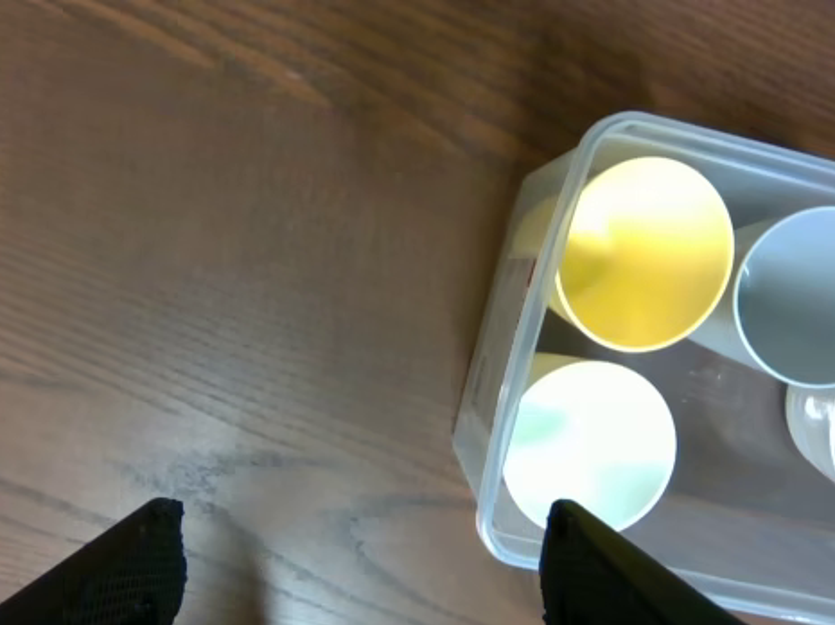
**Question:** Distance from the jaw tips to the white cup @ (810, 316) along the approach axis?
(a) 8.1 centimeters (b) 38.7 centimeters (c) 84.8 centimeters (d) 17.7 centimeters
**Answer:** (d)

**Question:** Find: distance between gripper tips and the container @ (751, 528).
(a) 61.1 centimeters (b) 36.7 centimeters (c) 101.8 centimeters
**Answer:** (b)

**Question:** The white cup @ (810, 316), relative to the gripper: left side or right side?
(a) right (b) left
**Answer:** (a)

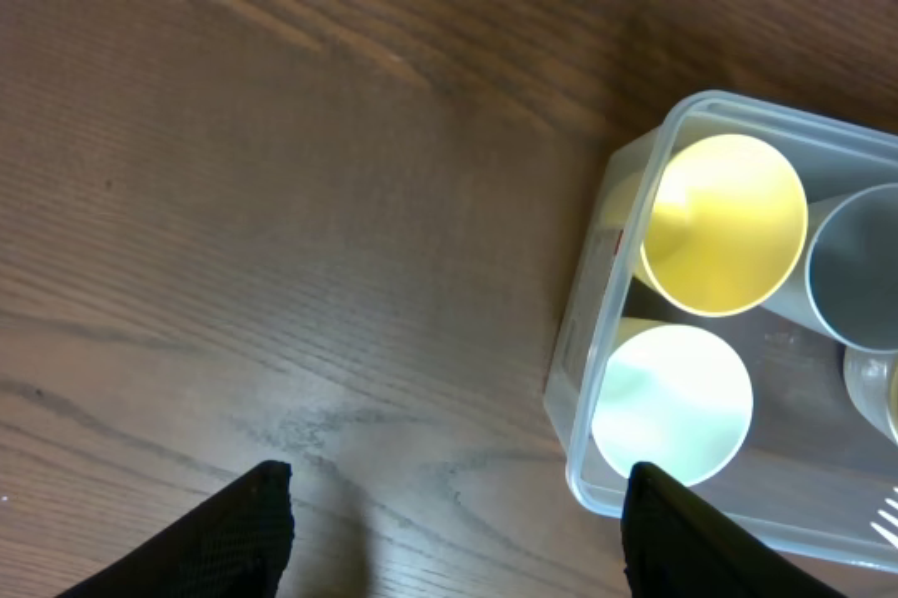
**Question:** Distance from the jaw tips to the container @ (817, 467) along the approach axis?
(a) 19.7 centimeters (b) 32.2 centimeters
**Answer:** (a)

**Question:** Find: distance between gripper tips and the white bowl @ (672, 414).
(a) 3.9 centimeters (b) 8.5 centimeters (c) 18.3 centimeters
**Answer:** (c)

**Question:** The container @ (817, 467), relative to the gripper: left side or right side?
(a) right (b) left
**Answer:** (a)

